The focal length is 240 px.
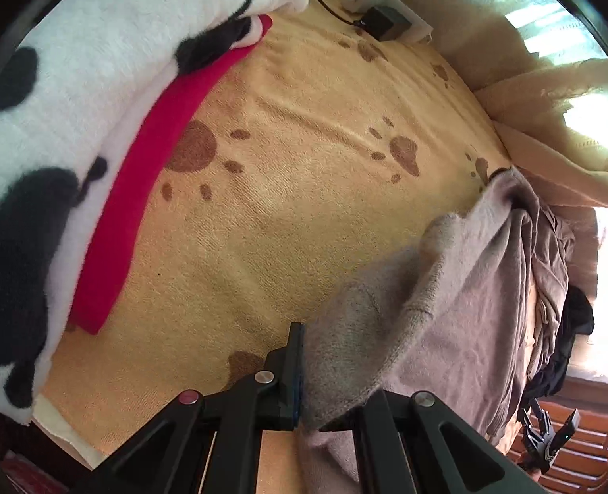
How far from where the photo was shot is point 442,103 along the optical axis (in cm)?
23.2

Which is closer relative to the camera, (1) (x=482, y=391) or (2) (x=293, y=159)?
(2) (x=293, y=159)

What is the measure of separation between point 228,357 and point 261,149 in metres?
0.13

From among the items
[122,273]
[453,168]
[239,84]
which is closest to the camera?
[122,273]

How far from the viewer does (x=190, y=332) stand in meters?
0.12

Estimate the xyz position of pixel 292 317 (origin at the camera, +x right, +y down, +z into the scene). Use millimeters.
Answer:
(-7, 44, 147)

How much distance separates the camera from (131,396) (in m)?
0.10

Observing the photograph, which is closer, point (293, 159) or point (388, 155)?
point (293, 159)

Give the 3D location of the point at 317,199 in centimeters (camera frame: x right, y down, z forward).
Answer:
(0.9, -3.1, 16.0)

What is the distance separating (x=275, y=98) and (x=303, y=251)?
11.4cm

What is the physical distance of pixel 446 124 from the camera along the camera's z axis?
22.6 cm

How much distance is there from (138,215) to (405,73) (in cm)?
29.6

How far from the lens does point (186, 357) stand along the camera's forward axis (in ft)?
0.40

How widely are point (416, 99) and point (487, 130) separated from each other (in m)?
0.18

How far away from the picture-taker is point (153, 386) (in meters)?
0.11

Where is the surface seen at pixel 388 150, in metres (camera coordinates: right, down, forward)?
(0.071, -0.082, 0.187)

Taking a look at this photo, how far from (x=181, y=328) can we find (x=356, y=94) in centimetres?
22.3

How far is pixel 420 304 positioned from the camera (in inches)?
3.70

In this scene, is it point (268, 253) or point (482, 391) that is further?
point (482, 391)

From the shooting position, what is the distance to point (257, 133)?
148 mm

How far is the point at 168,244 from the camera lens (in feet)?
0.41

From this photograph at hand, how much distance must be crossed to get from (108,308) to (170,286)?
0.04 metres

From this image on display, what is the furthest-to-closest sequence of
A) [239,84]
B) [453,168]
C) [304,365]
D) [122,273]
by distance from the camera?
[453,168] → [239,84] → [122,273] → [304,365]
